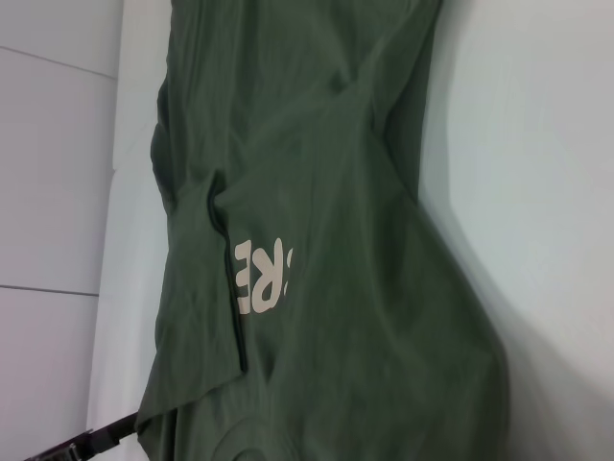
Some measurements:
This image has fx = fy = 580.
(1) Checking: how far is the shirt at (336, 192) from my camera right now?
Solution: Somewhere near 13.3 inches.
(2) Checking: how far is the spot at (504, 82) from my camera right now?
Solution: Somewhere near 10.3 inches.
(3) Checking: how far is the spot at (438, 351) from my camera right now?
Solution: Somewhere near 10.3 inches.
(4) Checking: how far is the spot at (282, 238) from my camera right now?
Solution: Somewhere near 15.7 inches.
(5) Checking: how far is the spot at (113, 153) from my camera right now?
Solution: Somewhere near 39.4 inches.
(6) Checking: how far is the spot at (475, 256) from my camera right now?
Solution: Somewhere near 10.4 inches.
